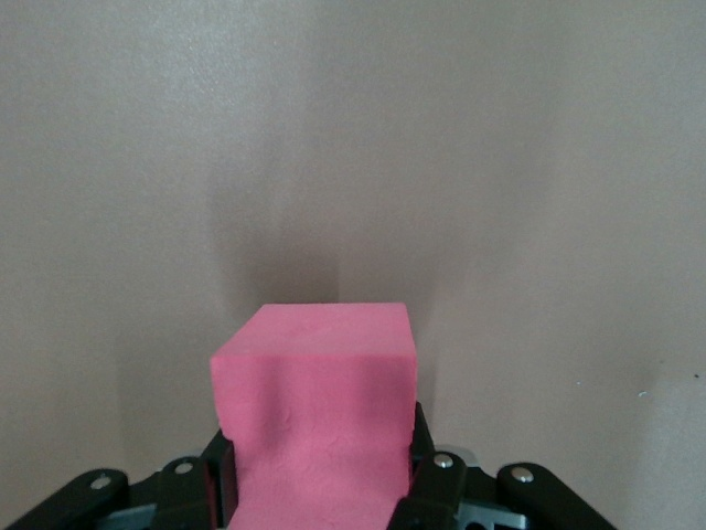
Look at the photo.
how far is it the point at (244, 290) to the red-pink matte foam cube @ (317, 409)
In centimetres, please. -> 8.5 cm
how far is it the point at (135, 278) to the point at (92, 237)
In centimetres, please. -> 2.4 cm
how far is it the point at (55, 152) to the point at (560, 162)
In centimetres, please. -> 21.5 cm
